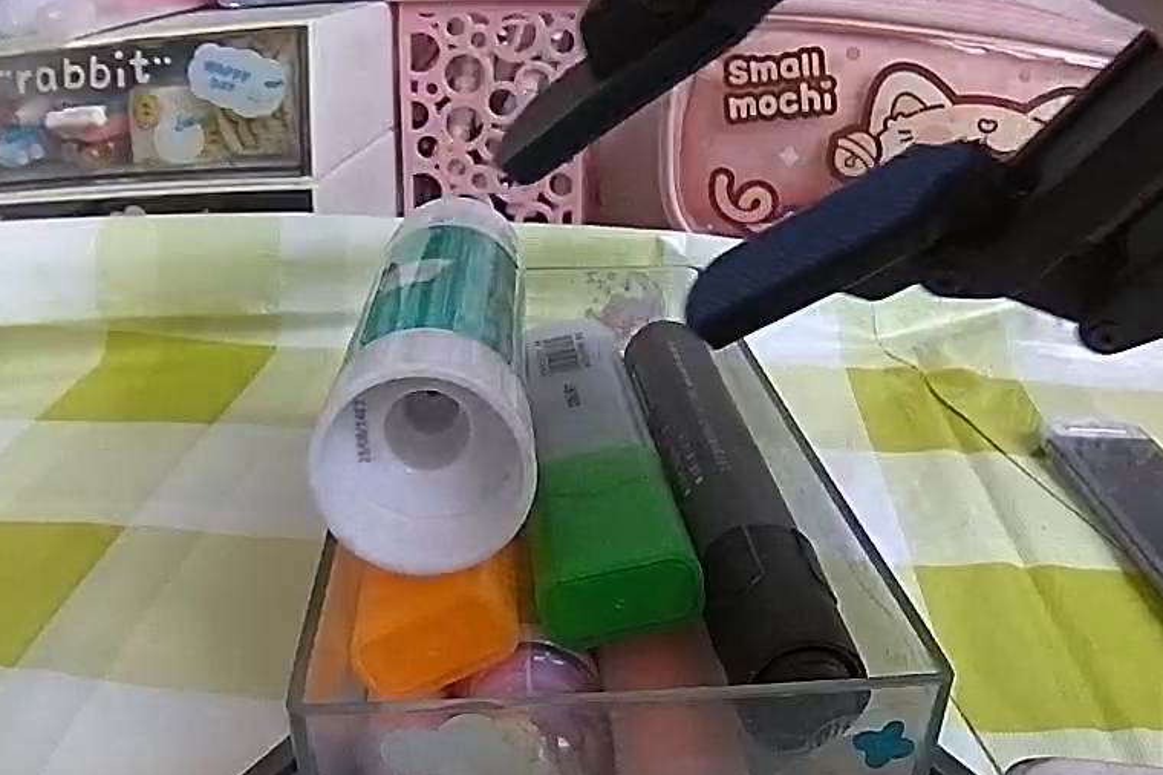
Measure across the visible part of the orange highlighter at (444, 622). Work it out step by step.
Physical size ≈ 2.4 cm
Edges: (353, 638), (522, 610)
Size in pixels = √((522 - 353)² + (638 - 610)²) = 171 px
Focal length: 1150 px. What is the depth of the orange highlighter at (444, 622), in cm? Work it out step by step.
Distance from the camera = focal length × physical size / size in pixels = 1150 × 2.4 / 171 = 16.1 cm
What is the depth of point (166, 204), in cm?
32.9
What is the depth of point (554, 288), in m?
0.336
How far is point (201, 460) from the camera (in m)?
0.267
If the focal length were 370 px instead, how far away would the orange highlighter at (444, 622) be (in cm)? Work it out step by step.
Distance from the camera = focal length × physical size / size in pixels = 370 × 2.4 / 171 = 5.2 cm
